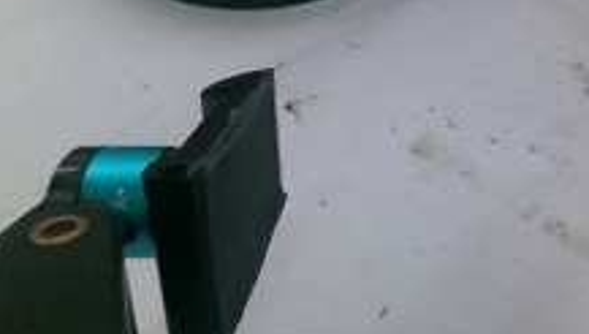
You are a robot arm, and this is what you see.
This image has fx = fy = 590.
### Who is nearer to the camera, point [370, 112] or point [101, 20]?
point [370, 112]

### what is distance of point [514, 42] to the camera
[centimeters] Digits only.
22.7

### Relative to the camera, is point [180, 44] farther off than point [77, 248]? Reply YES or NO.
YES.

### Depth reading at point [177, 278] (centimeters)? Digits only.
8.4

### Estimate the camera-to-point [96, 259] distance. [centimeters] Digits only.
7.0

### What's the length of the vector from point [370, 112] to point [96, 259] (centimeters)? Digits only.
15.4

